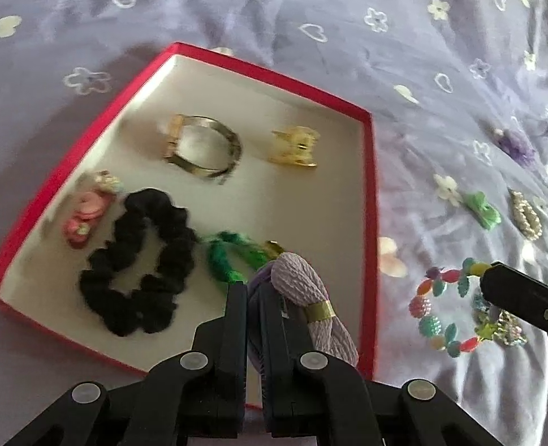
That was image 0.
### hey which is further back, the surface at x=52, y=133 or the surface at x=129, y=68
The surface at x=129, y=68.

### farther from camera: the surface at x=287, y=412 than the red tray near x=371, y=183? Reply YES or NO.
NO.

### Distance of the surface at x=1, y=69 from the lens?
8.7 inches.

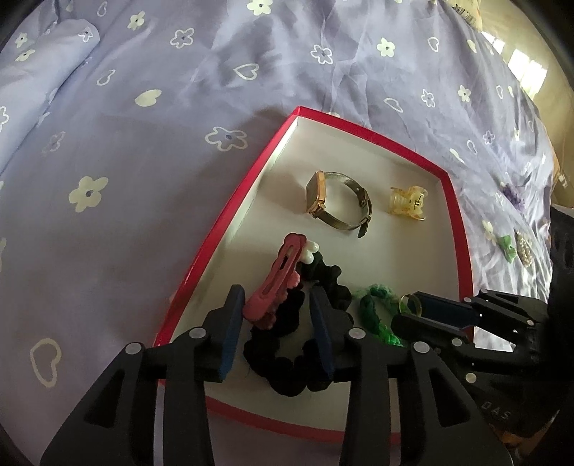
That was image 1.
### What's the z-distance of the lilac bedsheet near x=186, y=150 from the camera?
7.2 inches.

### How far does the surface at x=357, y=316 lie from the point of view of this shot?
5.4 inches.

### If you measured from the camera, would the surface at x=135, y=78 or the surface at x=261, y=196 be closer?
The surface at x=261, y=196.

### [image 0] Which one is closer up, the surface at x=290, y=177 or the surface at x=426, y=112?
The surface at x=290, y=177.

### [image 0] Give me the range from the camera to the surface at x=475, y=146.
16.8 inches.

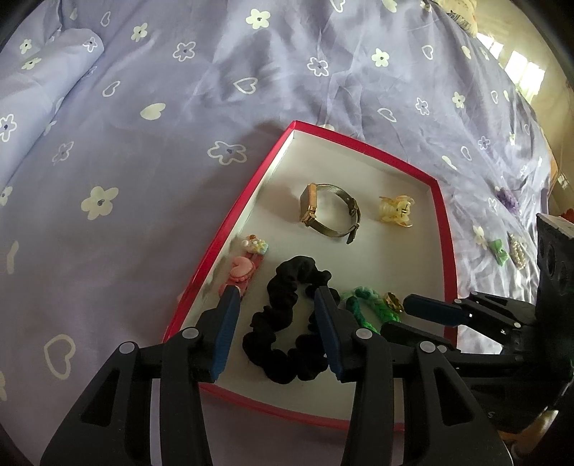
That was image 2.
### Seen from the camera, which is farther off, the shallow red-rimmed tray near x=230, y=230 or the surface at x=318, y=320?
The shallow red-rimmed tray near x=230, y=230.

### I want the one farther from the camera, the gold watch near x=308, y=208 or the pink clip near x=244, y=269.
The gold watch.

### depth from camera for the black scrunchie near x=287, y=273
5.9 inches.

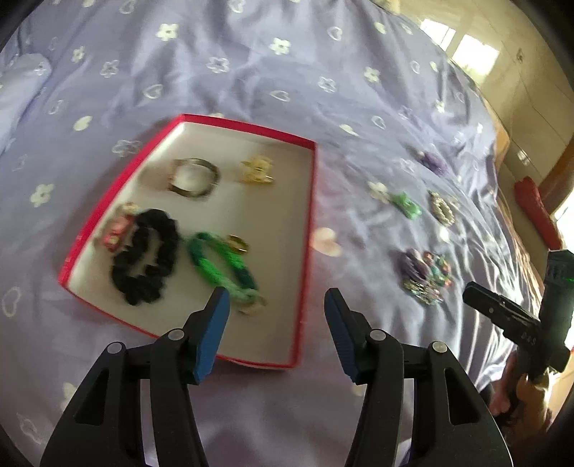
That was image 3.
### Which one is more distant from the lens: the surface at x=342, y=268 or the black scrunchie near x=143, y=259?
The surface at x=342, y=268.

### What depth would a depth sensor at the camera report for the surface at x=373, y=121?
16.9 inches.

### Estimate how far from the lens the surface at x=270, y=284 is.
7.7 inches.

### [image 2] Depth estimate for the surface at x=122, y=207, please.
6.6 inches.

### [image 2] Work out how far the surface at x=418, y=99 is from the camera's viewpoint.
13.2 inches.

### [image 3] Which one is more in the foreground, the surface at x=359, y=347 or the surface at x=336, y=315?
The surface at x=359, y=347.

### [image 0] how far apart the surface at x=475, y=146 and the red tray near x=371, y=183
10.5 inches.

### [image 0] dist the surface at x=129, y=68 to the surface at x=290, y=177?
7.1 inches.

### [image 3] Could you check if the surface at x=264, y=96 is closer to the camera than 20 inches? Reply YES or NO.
YES.

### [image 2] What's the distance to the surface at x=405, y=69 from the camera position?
12.0 inches.

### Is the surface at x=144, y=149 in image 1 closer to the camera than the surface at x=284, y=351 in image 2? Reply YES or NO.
NO.

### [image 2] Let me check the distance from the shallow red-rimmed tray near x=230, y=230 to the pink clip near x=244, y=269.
1.3 inches.

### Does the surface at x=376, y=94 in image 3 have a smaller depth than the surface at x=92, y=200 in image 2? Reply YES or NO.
NO.

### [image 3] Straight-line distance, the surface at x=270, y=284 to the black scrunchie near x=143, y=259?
4.7 inches.

